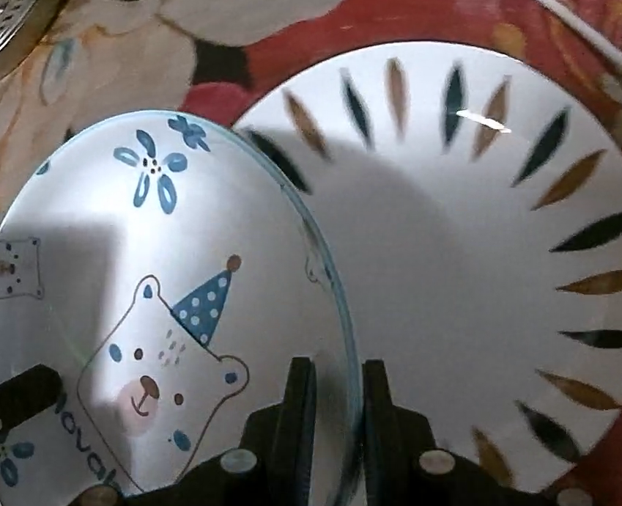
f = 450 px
Prompt: What's the camera depth reading for the surface at (x=285, y=305)? Tell me briefly.
Response: The camera is 0.134 m from the surface at (x=285, y=305).

Prompt: The surface at (x=597, y=483) — depth? Tell me briefly.
Response: 0.141 m from the camera.

Prompt: Given 0.26 m, is the surface at (x=12, y=422) nearer the camera than that?
Response: yes

